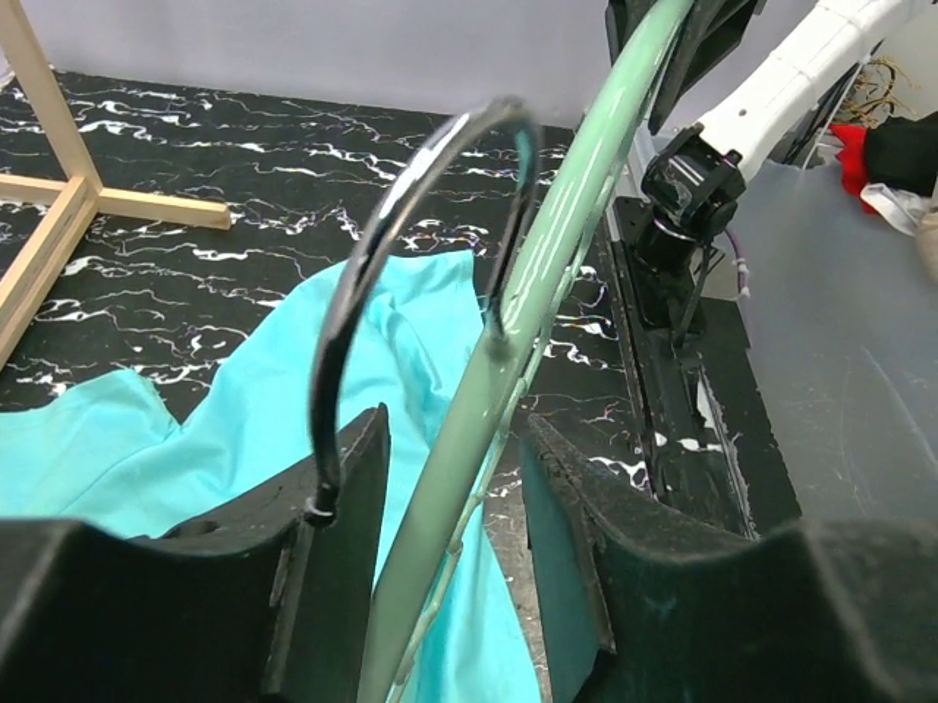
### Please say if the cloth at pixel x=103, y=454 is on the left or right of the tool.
Left

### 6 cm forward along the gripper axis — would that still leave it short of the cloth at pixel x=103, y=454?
Yes

